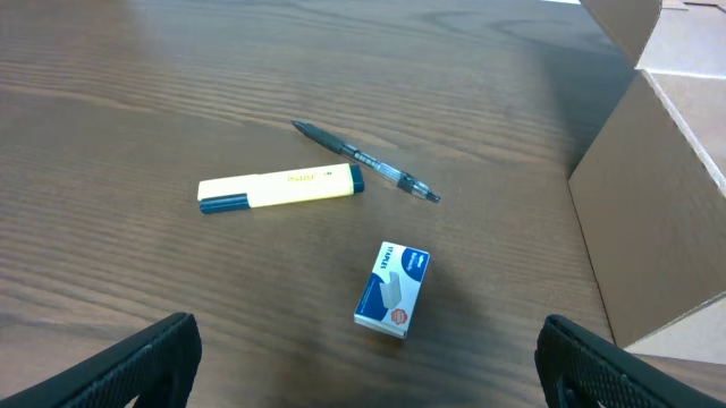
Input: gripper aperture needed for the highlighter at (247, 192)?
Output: It measures about 2.3 centimeters.
